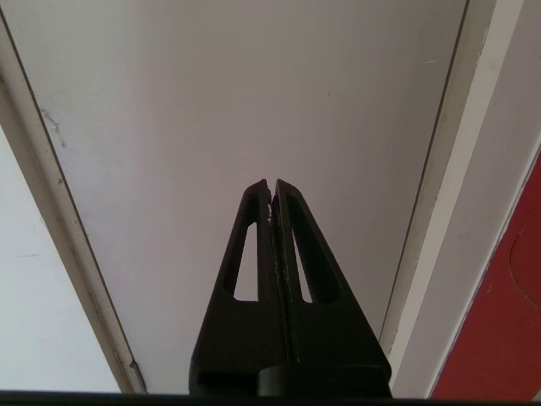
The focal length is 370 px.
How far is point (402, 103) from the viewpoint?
512mm

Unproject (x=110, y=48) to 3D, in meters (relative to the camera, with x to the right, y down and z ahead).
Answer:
(-0.192, -0.185, 0.427)

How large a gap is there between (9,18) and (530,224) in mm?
722

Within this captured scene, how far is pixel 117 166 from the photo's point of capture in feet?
1.68

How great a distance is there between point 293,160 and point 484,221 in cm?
31.2

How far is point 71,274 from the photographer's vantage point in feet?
1.93

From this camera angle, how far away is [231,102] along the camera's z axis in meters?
0.48

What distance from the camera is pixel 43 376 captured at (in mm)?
723

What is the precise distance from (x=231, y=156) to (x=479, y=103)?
0.33m

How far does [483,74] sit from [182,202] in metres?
0.44

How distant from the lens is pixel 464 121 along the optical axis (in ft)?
1.73

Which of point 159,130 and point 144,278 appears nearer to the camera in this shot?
point 159,130

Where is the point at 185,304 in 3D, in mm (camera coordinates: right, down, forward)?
(-161, 193, 685)

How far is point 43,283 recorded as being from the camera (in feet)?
1.91

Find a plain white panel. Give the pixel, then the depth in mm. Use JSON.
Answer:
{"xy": [226, 101], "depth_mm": 481}

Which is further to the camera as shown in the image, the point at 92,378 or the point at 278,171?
the point at 92,378

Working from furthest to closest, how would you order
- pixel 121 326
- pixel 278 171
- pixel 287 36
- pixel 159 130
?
pixel 121 326 → pixel 278 171 → pixel 159 130 → pixel 287 36

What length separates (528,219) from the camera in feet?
1.81
